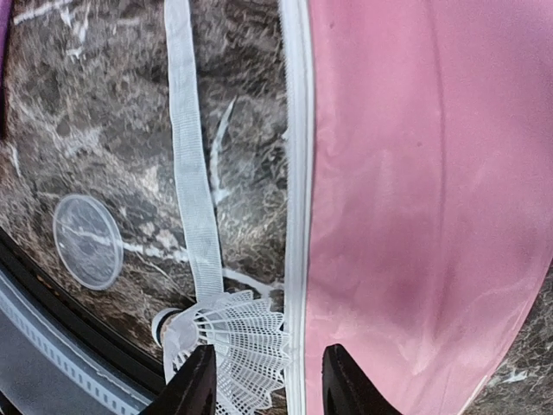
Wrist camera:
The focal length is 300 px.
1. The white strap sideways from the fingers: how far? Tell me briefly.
About 0.039 m left.
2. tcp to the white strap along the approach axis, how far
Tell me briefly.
About 0.076 m along the axis.
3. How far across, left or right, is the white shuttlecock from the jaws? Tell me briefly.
0.018 m left, approximately.
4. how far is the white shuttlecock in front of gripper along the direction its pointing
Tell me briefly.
I'd say 0.049 m.
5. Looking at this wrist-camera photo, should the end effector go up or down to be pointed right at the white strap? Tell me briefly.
Go up.
